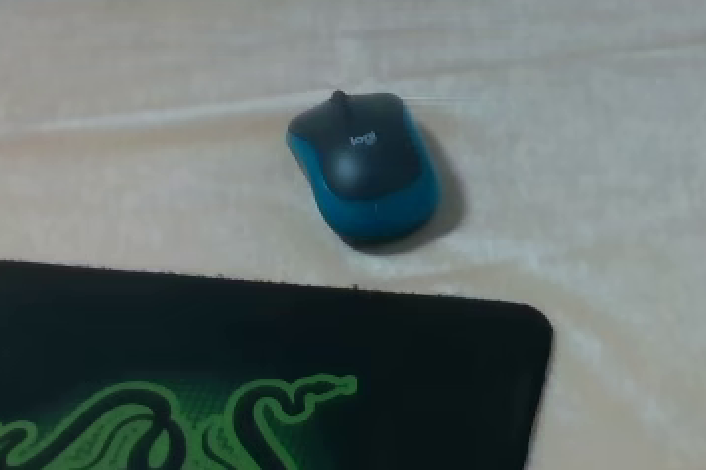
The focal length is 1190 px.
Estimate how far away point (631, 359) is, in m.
0.476
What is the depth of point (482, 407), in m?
0.461
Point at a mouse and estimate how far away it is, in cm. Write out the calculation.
Pixel: (359, 147)
Edges: (314, 191), (423, 138)
Size in pixels = √((423 − 314)² + (191 − 138)²) = 121 px
Real size ≈ 5.4 cm
Depth = focal length × real size / size in pixels = 1190 × 5.4 / 121 = 53.1 cm
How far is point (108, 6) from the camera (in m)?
0.659
